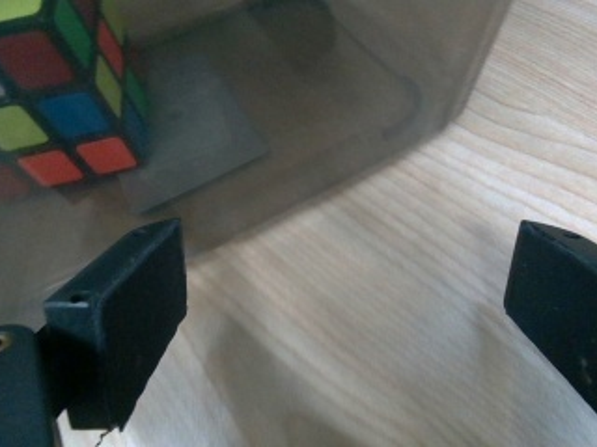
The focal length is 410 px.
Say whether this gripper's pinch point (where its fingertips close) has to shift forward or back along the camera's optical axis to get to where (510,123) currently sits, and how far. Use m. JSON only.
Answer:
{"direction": "forward", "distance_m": 0.029}

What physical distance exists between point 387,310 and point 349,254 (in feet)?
0.07

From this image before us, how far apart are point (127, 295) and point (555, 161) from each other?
0.13 metres

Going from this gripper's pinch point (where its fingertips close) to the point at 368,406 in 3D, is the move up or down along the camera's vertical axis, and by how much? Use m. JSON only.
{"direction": "down", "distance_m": 0.037}

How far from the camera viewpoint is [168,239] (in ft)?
0.28

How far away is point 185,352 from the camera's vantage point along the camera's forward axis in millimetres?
112

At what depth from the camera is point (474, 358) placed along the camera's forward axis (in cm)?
10.2

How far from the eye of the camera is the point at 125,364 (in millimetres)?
69

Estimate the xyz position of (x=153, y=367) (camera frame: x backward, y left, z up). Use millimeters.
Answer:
(-79, 28, -28)

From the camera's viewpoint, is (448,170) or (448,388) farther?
(448,170)

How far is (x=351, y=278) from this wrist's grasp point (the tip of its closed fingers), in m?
0.01

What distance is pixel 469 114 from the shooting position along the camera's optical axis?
146mm

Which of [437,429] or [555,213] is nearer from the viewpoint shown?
[437,429]

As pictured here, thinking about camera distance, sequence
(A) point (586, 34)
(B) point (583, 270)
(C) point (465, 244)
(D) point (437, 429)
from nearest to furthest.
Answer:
(B) point (583, 270), (D) point (437, 429), (C) point (465, 244), (A) point (586, 34)

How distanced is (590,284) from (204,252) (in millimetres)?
98

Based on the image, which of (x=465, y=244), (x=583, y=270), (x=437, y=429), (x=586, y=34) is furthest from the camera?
(x=586, y=34)

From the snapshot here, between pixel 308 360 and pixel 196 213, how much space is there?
5.3 centimetres

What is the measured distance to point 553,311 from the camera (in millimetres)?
78

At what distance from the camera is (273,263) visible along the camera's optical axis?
0.405ft

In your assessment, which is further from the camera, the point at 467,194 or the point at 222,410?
the point at 467,194

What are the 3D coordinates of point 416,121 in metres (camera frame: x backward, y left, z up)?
(-0.146, -0.043, 0.037)

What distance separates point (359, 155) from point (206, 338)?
7.8 centimetres

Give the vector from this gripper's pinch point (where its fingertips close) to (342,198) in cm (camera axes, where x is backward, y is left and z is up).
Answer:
(-2.1, -0.4, 1.7)

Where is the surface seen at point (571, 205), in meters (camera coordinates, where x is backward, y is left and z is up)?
(-0.122, -0.084, 0.005)

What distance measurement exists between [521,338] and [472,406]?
2.3 centimetres

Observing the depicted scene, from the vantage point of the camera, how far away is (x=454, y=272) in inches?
4.52

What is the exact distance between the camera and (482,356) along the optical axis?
10.2 centimetres
